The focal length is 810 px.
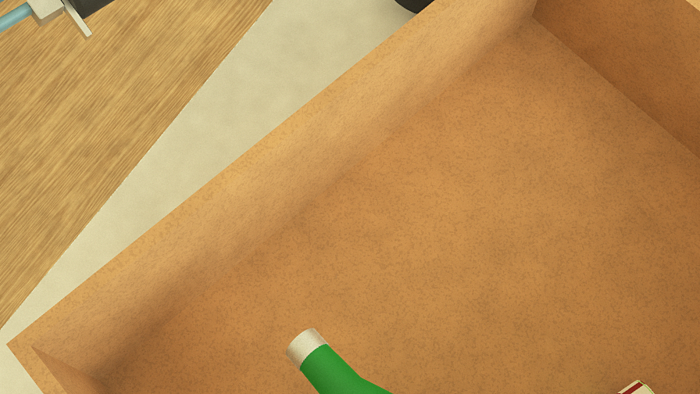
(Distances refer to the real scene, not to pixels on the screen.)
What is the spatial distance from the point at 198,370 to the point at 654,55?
516 mm

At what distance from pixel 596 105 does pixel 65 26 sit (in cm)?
144.9

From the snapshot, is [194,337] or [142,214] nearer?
[194,337]

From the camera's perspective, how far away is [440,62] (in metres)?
0.767

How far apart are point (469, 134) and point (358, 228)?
15.2 centimetres

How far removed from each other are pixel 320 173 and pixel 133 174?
0.199 m

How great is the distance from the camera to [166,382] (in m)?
0.732

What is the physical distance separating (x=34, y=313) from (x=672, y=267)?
607 millimetres

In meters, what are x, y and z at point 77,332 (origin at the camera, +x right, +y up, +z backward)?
(-0.210, -0.105, -0.622)

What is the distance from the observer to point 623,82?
2.697 feet

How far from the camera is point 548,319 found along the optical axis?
2.463 ft

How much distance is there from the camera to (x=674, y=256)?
2.533 feet

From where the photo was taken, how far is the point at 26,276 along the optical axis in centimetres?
167.9

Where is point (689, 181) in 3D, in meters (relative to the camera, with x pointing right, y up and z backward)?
(0.337, 0.015, -0.800)

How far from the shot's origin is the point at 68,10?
0.691 m

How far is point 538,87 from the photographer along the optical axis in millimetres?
840

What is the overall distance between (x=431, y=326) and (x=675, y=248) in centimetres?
24.9

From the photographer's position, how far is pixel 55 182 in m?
1.756

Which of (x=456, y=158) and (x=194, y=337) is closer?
(x=194, y=337)

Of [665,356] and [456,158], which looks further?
[456,158]

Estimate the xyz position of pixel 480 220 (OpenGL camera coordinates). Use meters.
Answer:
(0.128, -0.023, -0.787)
